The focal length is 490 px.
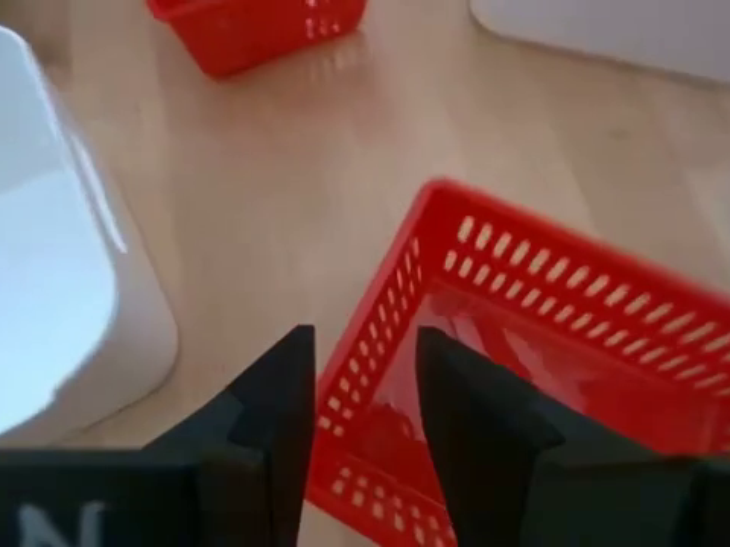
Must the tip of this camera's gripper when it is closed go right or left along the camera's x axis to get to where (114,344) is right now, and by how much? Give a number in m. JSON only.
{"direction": "left", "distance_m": 0.077}

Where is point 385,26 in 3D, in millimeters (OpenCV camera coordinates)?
(11, -138, 276)

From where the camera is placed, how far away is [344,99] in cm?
25.9

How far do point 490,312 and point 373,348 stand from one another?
64 mm

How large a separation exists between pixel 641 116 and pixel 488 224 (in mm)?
137

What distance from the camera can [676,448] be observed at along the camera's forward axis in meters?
0.201

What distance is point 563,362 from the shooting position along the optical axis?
21.3 centimetres

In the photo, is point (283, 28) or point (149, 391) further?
point (283, 28)

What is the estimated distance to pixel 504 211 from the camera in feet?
0.564

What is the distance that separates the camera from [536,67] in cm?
26.8

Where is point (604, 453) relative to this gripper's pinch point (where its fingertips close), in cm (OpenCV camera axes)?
(2.7, 0.3, -4.9)

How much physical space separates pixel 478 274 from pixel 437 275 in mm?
18

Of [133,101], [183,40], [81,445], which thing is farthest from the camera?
[133,101]

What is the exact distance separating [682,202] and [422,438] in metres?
0.165

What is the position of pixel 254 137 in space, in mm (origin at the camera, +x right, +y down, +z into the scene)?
(-57, -70, 250)

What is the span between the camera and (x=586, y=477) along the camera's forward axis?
2.09 inches

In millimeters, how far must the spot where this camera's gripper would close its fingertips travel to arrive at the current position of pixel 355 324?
51

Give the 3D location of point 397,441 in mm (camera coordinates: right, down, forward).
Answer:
(13, 68, 200)

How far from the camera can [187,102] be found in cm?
25.7

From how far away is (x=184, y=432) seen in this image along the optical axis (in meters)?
0.061

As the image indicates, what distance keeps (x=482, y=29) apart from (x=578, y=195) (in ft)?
0.362

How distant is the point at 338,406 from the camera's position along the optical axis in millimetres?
172

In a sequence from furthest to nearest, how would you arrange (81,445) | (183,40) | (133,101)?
(133,101) → (183,40) → (81,445)

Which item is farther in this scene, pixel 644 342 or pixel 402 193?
pixel 402 193

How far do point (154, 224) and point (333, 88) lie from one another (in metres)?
0.117

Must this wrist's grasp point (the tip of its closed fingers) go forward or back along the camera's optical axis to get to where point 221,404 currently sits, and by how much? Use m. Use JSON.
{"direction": "back", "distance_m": 0.041}

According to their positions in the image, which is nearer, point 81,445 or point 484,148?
point 81,445
